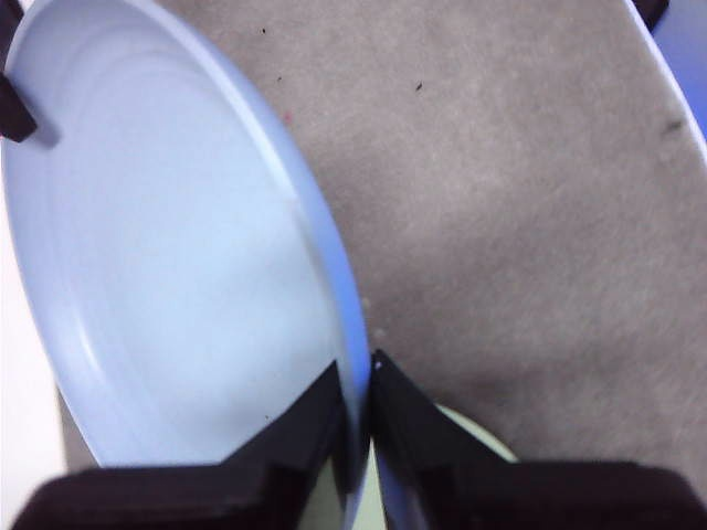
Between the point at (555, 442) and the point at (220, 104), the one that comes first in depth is the point at (220, 104).
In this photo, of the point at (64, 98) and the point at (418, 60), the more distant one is the point at (418, 60).
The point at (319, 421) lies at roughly 3.6 in from the camera.
